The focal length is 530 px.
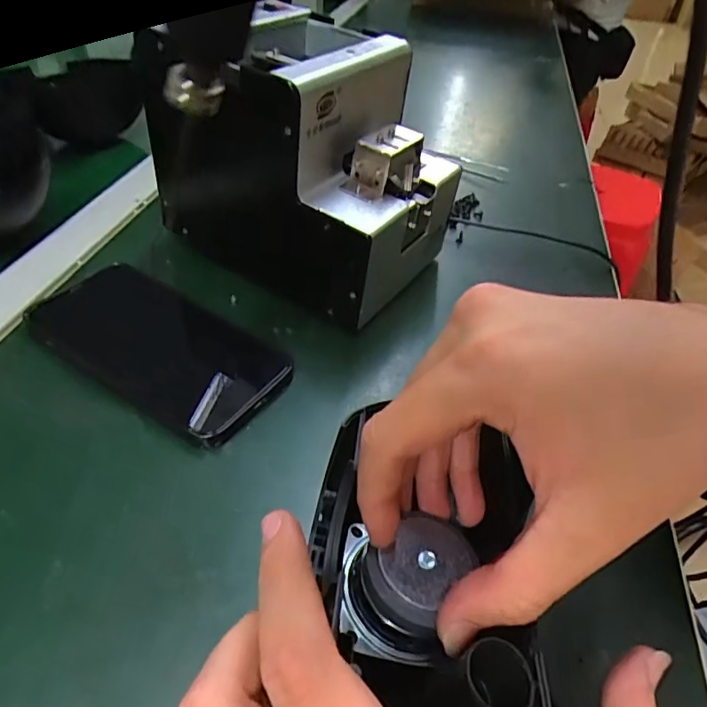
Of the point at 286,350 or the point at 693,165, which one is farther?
the point at 693,165

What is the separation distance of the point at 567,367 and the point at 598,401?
13 millimetres

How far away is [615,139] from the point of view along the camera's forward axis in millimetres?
1684

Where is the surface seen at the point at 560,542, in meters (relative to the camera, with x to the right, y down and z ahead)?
(0.061, 0.056, 0.156)

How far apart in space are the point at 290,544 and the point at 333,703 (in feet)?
0.133

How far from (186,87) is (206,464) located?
177 millimetres

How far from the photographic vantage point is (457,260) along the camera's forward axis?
1.507 feet

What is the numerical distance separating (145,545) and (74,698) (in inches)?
2.39

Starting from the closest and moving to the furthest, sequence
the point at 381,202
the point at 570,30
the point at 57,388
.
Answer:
the point at 57,388 → the point at 381,202 → the point at 570,30

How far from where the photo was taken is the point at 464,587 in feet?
0.551

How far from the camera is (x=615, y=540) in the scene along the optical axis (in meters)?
0.154

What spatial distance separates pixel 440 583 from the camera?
0.612ft

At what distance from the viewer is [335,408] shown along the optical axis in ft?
1.002

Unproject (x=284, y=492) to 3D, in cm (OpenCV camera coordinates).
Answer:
(-3.5, 7.0, 26.7)

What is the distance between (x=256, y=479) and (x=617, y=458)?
0.177 meters

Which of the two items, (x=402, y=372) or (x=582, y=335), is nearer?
(x=582, y=335)

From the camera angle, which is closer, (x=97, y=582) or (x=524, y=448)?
(x=524, y=448)

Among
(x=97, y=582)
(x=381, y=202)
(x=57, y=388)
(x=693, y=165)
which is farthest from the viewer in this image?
(x=693, y=165)

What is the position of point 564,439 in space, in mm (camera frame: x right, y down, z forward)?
(59, 24, 149)

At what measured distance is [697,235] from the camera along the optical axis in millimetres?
1891

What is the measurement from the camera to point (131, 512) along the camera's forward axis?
25.1 centimetres

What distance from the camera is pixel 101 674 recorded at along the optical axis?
20.4 cm

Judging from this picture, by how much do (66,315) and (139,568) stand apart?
0.175m
